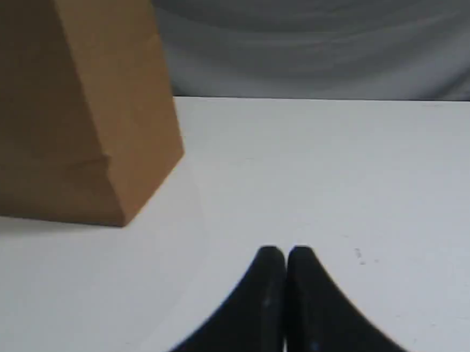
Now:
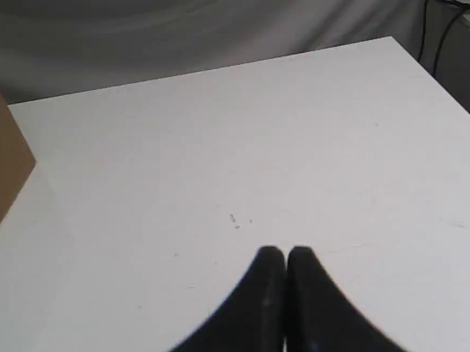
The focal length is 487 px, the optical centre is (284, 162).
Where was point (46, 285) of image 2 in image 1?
[178, 269]
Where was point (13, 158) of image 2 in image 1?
[167, 145]
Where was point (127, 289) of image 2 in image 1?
hidden
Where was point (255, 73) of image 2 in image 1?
[394, 111]
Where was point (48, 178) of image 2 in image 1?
[191, 170]
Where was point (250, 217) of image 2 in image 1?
[374, 256]
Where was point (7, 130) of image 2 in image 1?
[169, 120]
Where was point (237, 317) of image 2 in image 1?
on the gripper
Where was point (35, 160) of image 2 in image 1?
[184, 152]
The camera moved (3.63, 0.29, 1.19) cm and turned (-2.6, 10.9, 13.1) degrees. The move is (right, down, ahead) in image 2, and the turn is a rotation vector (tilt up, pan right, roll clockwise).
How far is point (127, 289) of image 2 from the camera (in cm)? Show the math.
Match in image 1: hidden, so can't triangulate
Estimated depth ~ 33.8 cm
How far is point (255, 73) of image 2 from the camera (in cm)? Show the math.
Match in image 1: (394, 111)
Lens distortion: small
Without the rotation = (394, 111) rotated by (2.6, -10.9, -13.1) degrees = (284, 77)
Disparity in x = 284 - 255 = 29 px
Pixels from centre = 284 - 284 = 0 px
Depth = (focal length * move right - pixels from centre * move ahead) / disparity = (487 * 3.63 - 0 * 1.19) / 29 = (1767.81 - 0) / 29 = 1767.81 / 29 = 61.0 cm
